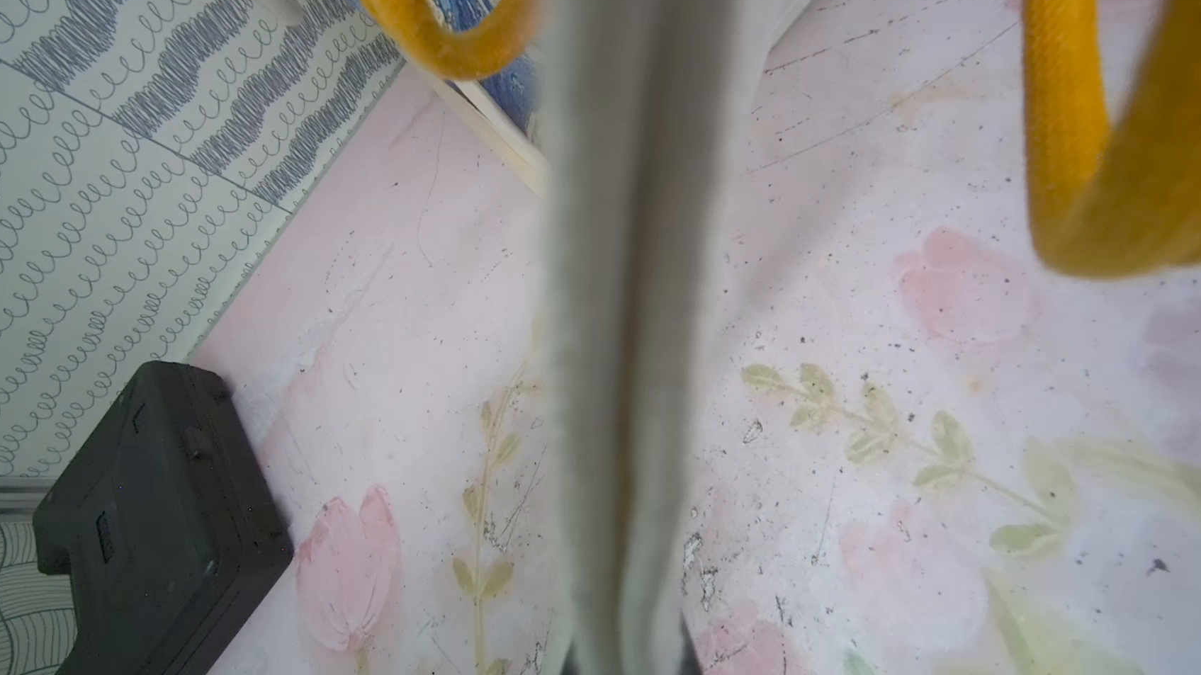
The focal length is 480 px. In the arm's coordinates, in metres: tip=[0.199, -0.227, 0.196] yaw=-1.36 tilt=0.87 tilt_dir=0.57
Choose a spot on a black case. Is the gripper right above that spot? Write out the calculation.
Black case: pixel (158, 521)
Going straight down, the gripper lands at: (761, 556)
Offset right in the picture ≈ -0.433 m
Offset up in the picture ≈ 0.018 m
Picture right, in the arm's axes = (cos(yaw), sin(yaw)) = (cos(-1.36), sin(-1.36)) = (0.209, -0.978)
Picture up, in the arm's axes = (-sin(yaw), cos(yaw)) = (0.978, 0.209)
Move = offset right * picture right + offset up * picture up = -0.433 * (0.209, -0.978) + 0.018 * (0.978, 0.209) = (-0.073, 0.427) m
Target = tip + move = (0.199, -0.227) + (-0.073, 0.427) = (0.126, 0.200) m
Distance to move = sqrt((-0.073)^2 + 0.427^2) = 0.433 m
Lined up (within 0.02 m)? 0.433 >= 0.02, so no
